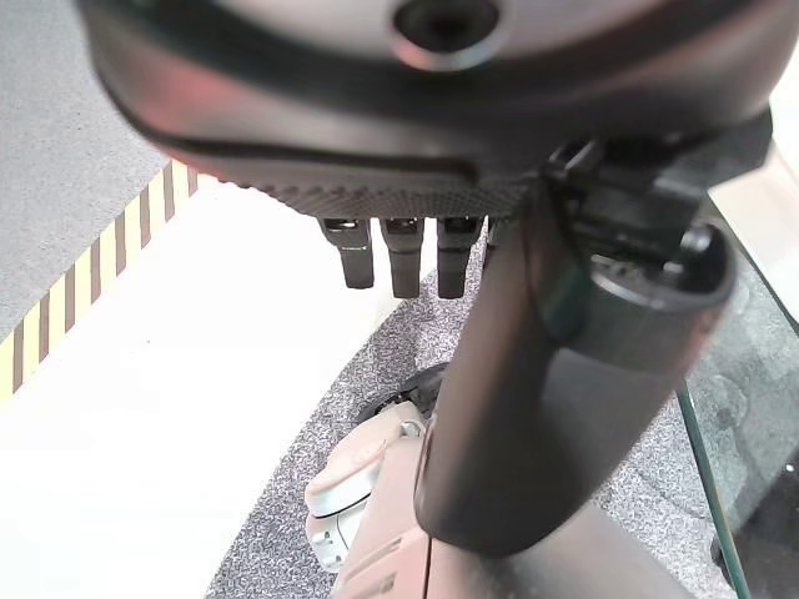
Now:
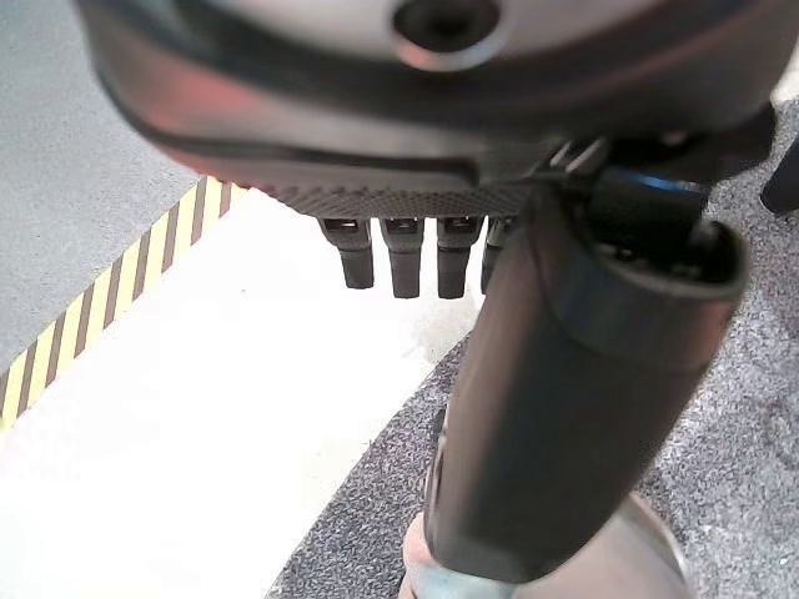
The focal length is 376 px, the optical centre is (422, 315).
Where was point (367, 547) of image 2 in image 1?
[285, 542]
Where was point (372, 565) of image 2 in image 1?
[291, 556]
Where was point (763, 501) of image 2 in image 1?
hidden
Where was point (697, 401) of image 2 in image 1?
hidden
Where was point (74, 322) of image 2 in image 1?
out of view
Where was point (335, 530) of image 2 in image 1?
[256, 535]
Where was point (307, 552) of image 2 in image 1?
[234, 557]
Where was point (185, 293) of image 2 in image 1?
[93, 351]
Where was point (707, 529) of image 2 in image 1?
hidden
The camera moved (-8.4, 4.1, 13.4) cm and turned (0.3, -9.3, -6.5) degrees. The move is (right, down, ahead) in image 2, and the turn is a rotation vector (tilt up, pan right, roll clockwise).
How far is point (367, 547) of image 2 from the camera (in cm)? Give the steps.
Same point in image 1: (285, 542)
Lens distortion: small
Without the rotation = (285, 542) rotated by (-0.3, 9.3, 6.5) degrees = (327, 521)
Shift in x = 327 - 367 = -40 px
Pixels from centre = 327 - 422 = -95 px
Depth = (focal length × move right - pixels from centre × move ahead) / shift = (376 × (-8.4) - (-95) × 13.4) / (-40) = (-3158.4 - (-1273)) / (-40) = -1885.4 / (-40) = 47.1 cm
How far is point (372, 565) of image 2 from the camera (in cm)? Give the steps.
Same point in image 1: (291, 556)
Lens distortion: small
Without the rotation = (291, 556) rotated by (-0.3, 9.3, 6.5) degrees = (331, 535)
Shift in x = 331 - 372 = -41 px
Pixels from centre = 331 - 422 = -91 px
Depth = (focal length × move right - pixels from centre × move ahead) / shift = (376 × (-8.4) - (-91) × 13.4) / (-41) = (-3158.4 - (-1219.4)) / (-41) = -1939 / (-41) = 47.3 cm
